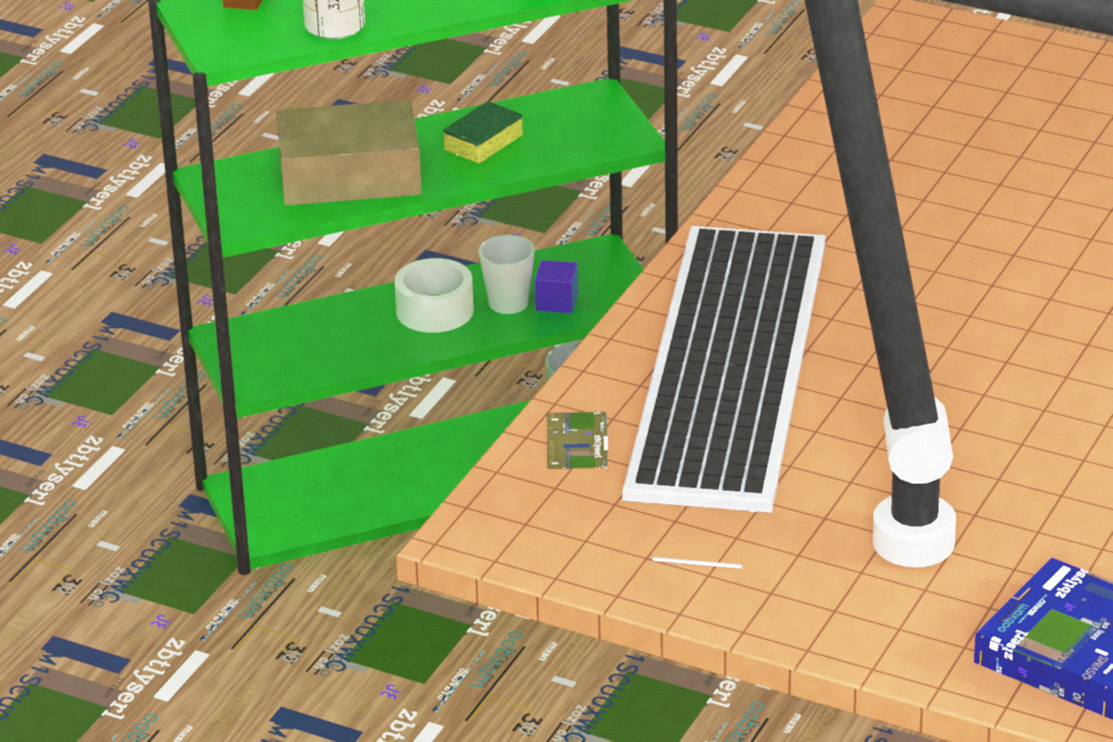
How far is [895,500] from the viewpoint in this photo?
9.988 feet

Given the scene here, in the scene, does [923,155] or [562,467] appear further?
[923,155]

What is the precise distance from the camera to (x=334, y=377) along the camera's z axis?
4474 mm

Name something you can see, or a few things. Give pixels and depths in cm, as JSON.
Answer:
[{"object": "keyboard", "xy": [727, 371], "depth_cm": 327.6}, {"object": "card", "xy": [576, 440], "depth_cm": 322.0}]

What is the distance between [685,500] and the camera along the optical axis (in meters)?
3.132

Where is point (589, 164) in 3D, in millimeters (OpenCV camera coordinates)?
(40, -253, 4428)

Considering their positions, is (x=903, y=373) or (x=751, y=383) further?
(x=751, y=383)

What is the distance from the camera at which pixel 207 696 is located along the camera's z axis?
14.317ft

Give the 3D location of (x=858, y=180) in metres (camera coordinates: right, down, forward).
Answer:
(0.238, -0.151, 2.855)

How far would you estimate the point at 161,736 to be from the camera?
430.4cm

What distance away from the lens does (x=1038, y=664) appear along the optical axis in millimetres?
2908

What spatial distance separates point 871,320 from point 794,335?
1.268ft

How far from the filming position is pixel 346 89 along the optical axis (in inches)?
219.12

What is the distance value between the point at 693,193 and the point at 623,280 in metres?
0.674

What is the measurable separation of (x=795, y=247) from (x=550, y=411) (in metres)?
0.338

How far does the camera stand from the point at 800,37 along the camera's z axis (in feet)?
18.586

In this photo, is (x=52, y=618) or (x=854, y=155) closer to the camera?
(x=854, y=155)

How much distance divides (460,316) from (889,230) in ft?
5.628
